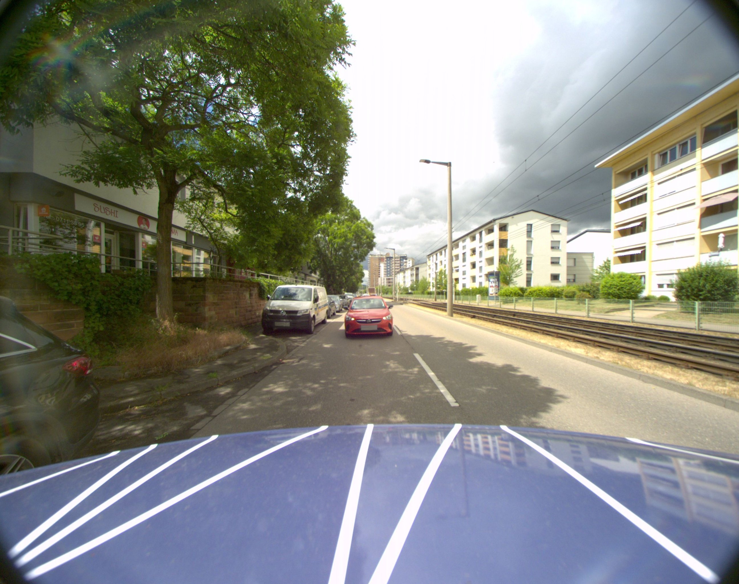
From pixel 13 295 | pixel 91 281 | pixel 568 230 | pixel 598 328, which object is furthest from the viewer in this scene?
pixel 568 230

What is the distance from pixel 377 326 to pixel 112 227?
978 centimetres

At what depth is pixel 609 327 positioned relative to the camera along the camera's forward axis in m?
12.1

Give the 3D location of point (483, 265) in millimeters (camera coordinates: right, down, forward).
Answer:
(20474, -5340, 47022)

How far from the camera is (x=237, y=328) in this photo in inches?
377

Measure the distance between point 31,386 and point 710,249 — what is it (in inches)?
1280

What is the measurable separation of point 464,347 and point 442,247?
2624 inches

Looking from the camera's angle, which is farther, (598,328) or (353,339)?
(598,328)

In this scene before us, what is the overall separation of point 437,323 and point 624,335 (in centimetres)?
712

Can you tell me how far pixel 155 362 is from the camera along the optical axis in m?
4.74

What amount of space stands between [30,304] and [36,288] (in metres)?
0.26

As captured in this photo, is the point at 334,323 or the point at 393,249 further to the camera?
the point at 393,249

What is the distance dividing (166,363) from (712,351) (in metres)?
13.6

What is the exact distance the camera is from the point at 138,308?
6.78 m

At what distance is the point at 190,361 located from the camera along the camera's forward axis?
503cm

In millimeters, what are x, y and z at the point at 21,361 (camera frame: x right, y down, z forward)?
(-2447, 466, 1818)

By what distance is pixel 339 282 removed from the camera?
36069 mm

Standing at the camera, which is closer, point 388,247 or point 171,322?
point 171,322

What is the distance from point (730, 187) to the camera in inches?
684

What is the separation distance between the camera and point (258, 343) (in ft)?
26.7

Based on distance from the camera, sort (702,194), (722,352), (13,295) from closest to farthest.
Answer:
(13,295)
(722,352)
(702,194)

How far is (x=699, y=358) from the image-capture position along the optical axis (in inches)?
254

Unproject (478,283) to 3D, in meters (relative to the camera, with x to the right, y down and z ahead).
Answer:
(20.45, -2.23, 49.34)
